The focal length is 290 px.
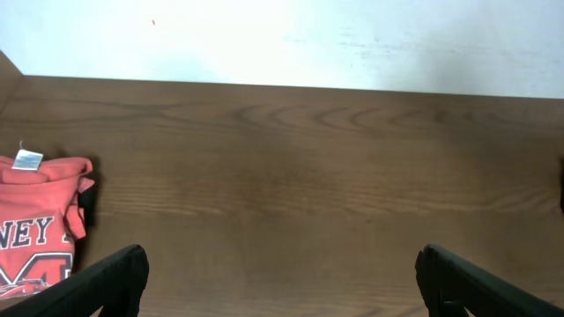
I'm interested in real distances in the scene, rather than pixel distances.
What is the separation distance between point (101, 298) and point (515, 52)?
92.6cm

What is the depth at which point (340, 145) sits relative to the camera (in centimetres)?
68.8

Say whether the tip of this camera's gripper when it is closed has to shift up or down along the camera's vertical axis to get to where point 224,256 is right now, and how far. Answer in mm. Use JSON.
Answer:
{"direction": "down", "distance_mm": 149}

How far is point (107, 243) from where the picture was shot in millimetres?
525

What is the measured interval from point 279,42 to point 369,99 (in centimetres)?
29.0

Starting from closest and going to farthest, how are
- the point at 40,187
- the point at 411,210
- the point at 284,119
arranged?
the point at 40,187 < the point at 411,210 < the point at 284,119

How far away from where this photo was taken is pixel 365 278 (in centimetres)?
54.1

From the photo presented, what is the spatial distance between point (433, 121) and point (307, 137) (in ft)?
1.144

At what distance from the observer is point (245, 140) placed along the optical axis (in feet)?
2.192

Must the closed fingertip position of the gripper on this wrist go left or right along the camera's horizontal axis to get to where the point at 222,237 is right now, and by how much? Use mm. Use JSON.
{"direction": "left", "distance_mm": 119}

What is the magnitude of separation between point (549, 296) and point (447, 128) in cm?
41.0

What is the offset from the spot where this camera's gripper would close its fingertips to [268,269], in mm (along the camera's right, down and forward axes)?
(-29, 173, 437)

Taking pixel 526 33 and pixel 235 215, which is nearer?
pixel 235 215

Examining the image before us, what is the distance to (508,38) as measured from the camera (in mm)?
660

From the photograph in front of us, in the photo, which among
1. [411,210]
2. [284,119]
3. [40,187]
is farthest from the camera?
[284,119]

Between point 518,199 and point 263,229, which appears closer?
point 263,229

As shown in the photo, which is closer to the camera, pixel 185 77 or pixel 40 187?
pixel 40 187

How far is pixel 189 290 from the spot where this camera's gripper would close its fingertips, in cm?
48.1

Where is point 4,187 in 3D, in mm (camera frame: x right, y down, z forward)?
(-452, 47, 459)

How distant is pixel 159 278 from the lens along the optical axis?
506 mm

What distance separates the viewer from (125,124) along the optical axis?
2.153 ft

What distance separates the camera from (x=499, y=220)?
63.0 centimetres

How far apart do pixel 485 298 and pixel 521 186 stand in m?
0.809

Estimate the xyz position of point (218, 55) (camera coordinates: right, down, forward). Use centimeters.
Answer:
(-15.3, -24.2, 66.9)

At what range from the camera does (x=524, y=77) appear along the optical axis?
0.771 metres

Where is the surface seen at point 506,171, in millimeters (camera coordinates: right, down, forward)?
(547, 30, 698)

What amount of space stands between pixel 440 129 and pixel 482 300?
2.541 ft
